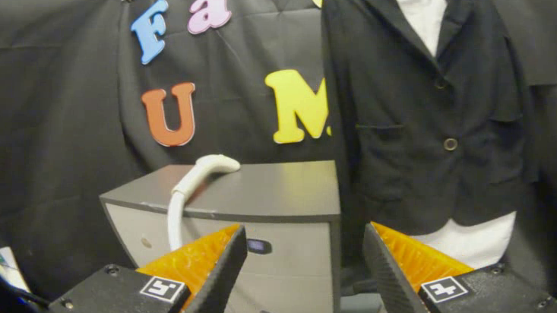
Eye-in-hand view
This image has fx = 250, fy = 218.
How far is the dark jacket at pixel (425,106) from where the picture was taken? roughly 37.0 cm
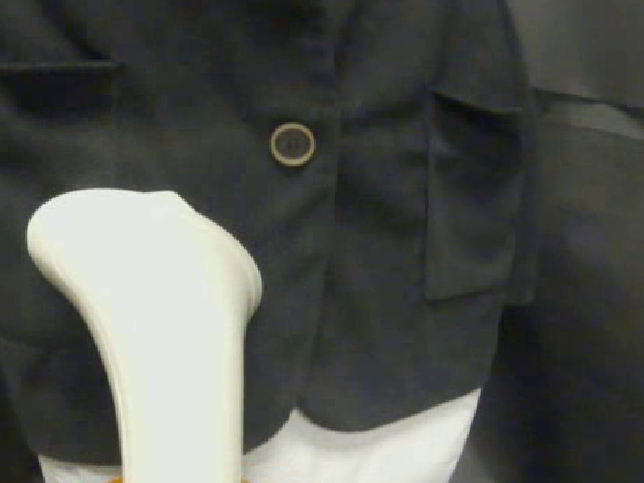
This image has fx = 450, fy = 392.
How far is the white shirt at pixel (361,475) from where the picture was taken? roughly 29.2 cm
